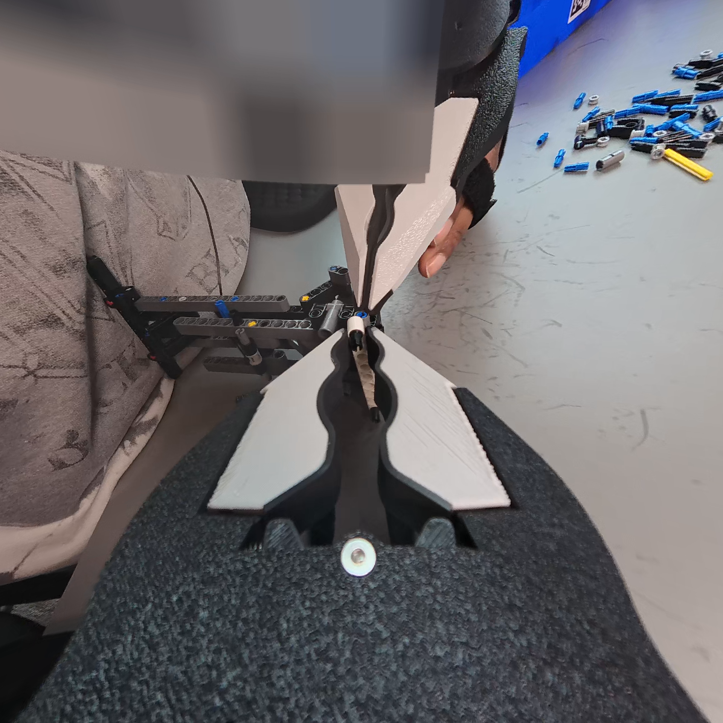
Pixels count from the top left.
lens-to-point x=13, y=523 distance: 187 millimetres.
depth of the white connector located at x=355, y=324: 137 millimetres.
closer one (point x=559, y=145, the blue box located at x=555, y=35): Point x=559, y=145.
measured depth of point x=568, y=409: 153 millimetres.
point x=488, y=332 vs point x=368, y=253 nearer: Point x=368, y=253.
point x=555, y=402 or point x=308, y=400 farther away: Point x=555, y=402.
